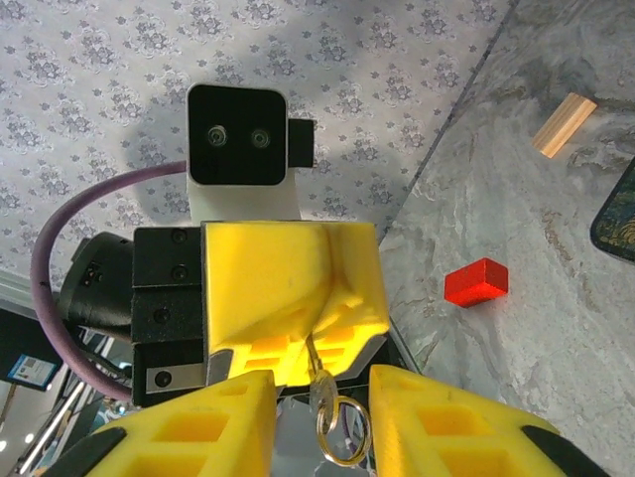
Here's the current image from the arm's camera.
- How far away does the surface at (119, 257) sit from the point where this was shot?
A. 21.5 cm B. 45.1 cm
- A.
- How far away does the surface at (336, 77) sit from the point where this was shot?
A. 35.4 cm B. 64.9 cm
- B.
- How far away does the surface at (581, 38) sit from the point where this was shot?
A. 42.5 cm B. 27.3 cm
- A.
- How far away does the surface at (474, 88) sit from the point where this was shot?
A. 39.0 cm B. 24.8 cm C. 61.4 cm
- C.
